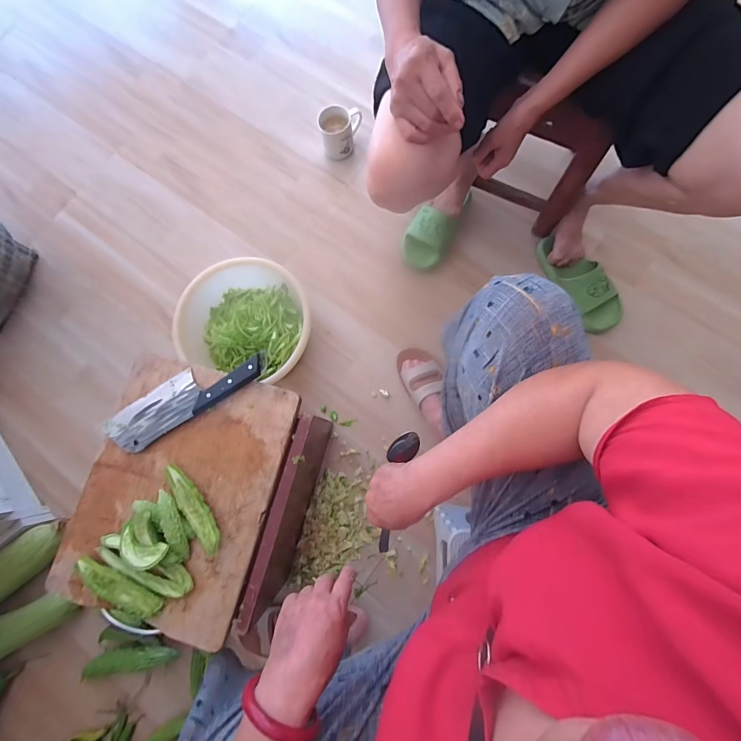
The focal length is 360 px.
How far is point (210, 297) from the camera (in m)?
0.744
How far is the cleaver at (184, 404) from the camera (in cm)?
58.9
